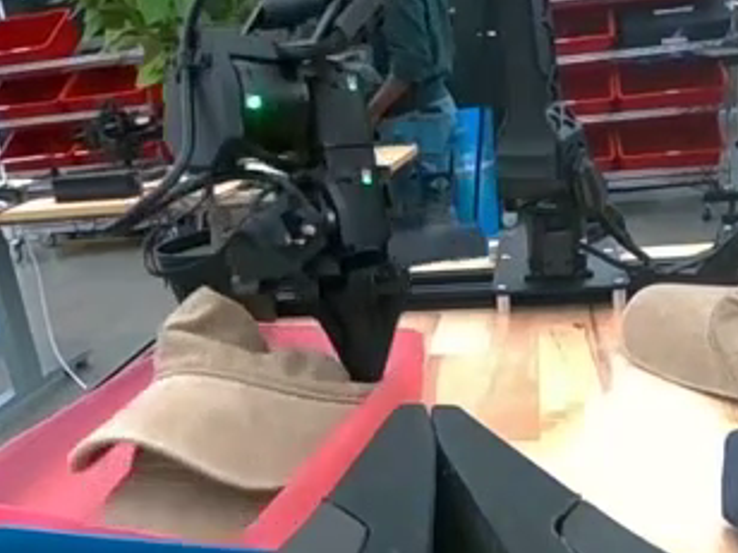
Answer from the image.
**What's the depth of pixel <600, 264> in this frame?**
Approx. 0.775 m.

**quick check: pixel <274, 111> or pixel <121, 333> closer to cam?**
Pixel <274, 111>.

**How far back from the lens is pixel <166, 446>?**
Approx. 0.398 m.

